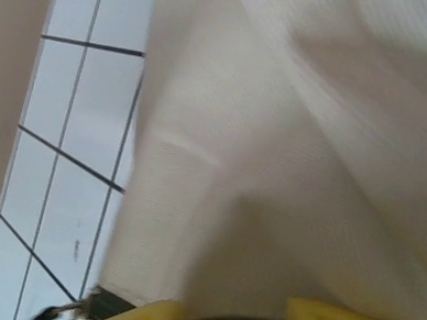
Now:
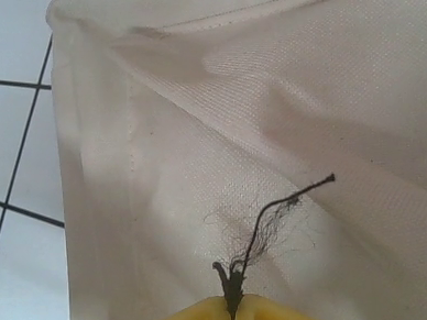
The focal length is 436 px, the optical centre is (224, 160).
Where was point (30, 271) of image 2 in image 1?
hidden
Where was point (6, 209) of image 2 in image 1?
[111, 188]
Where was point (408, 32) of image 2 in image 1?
out of view
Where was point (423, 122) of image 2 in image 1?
out of view
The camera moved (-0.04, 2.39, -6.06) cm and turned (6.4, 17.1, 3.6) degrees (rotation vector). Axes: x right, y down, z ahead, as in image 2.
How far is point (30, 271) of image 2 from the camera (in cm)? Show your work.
Match in image 1: hidden, so can't triangulate
Depth by eye ≈ 31.9 cm
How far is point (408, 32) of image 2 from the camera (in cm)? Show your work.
Match in image 1: out of view, so can't triangulate
Depth by eye ≈ 16.9 cm
